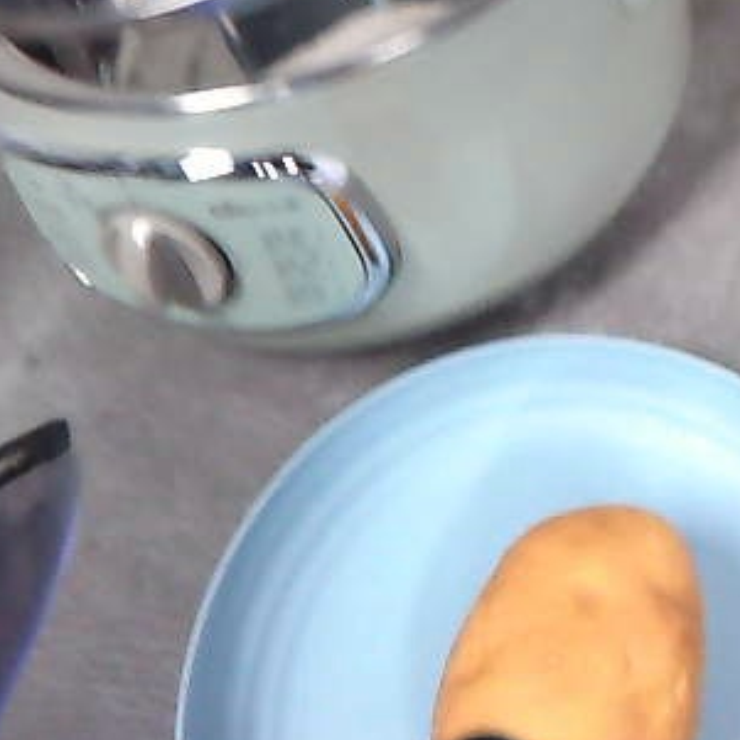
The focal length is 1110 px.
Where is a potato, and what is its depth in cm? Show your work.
Pixel: (578, 652)
Opposite edges: (468, 618), (697, 700)
Size in pixels = √((697 − 468)² + (700 − 618)²) = 243 px
True size ≈ 5.7 cm
Depth = focal length × true size ÷ size in pixels = 1110 × 5.7 ÷ 243 = 26.0 cm
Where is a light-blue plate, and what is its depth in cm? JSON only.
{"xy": [355, 571], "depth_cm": 33.6}
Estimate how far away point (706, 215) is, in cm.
39.5
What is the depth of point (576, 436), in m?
0.35
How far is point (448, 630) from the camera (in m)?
0.32
